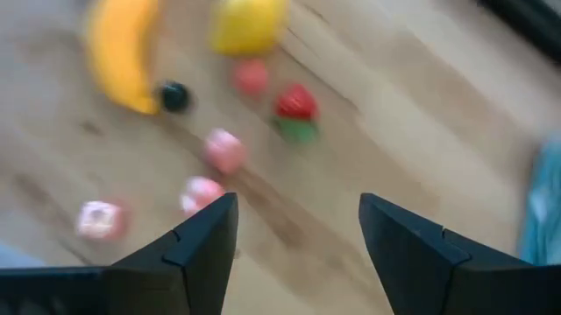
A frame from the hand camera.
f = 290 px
Query: Which side of the frame, right or left, is free of the dark berry?
Result: right
Query: In top-left-origin pixel coordinates, is the y of the dark berry minus the y of the lemon negative or positive?
Result: positive
Query: If you rotated this photo by 180 degrees, would the lemon be the higher of the two, compared with the dark berry?
Result: no
Query: Where should a text box go to avoid covering the dark berry, right or left?
Result: right
